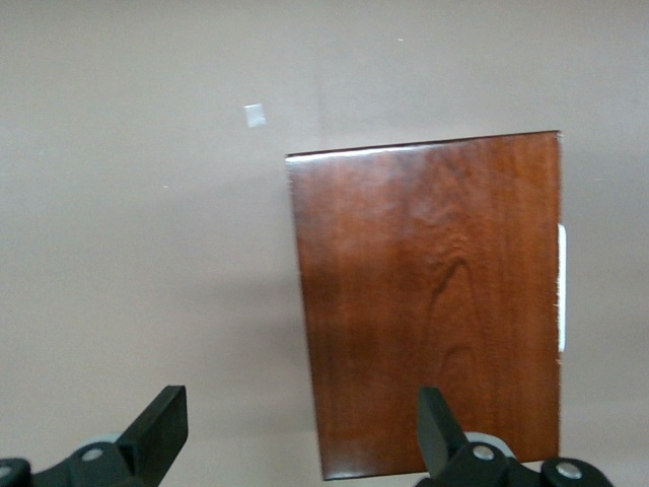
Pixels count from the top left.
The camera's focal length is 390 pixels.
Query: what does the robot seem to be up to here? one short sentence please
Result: the gripper seems to be reaching toward a shiny brown rectangular object.
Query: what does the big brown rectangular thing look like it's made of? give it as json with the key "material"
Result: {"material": "wood"}
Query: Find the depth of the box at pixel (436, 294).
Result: 39 cm
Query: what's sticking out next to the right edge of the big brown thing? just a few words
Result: a thin white strip
